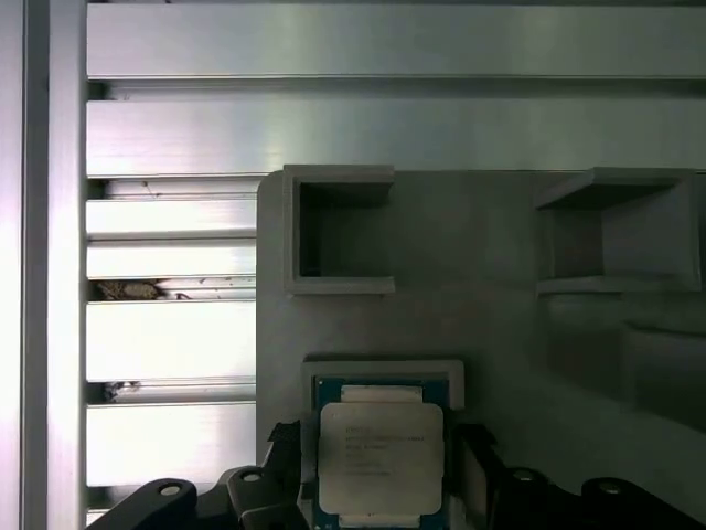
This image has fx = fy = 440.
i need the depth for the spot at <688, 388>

That's 140 mm.

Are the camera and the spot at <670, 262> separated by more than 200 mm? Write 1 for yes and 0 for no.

0

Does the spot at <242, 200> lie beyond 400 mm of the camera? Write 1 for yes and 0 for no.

0

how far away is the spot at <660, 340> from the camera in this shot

Approximately 153 mm.

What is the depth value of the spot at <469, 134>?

Its depth is about 175 mm.

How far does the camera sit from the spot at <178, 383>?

Close to 172 mm.

